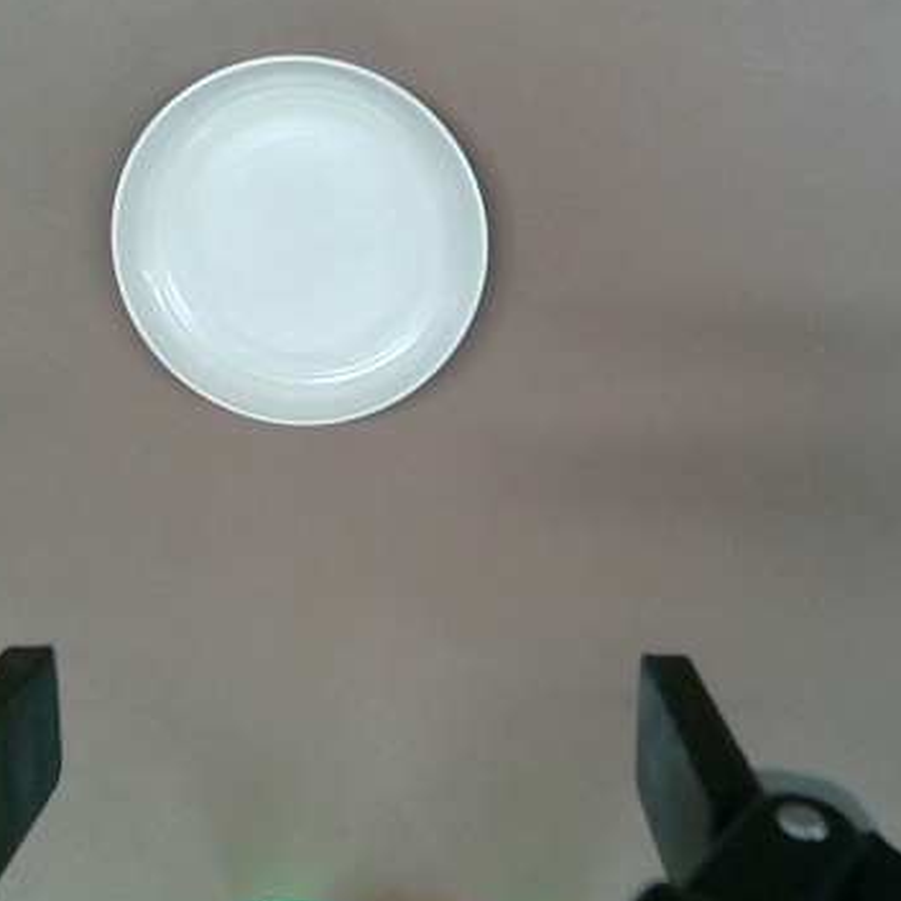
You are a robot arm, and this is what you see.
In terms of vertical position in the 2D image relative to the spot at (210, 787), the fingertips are further up.
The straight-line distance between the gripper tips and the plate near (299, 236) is 396 millimetres.
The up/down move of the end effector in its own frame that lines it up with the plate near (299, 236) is 59 millimetres up.
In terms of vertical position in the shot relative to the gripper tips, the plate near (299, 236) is further up.
